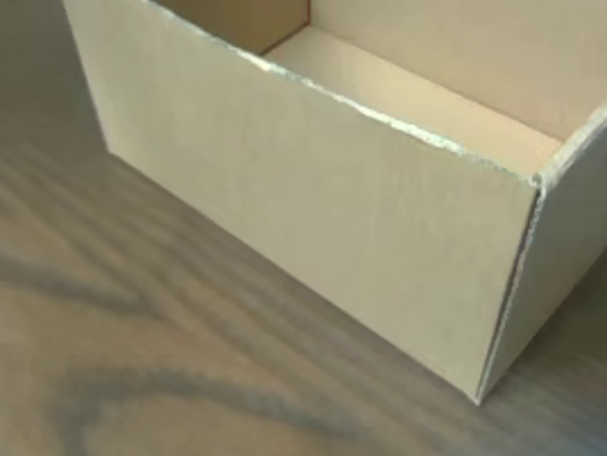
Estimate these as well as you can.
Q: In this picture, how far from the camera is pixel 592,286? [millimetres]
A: I'd estimate 269mm.
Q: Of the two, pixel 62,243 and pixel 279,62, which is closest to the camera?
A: The closer one is pixel 62,243.
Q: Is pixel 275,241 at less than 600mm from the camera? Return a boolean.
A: True
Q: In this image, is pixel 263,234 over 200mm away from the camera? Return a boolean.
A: True
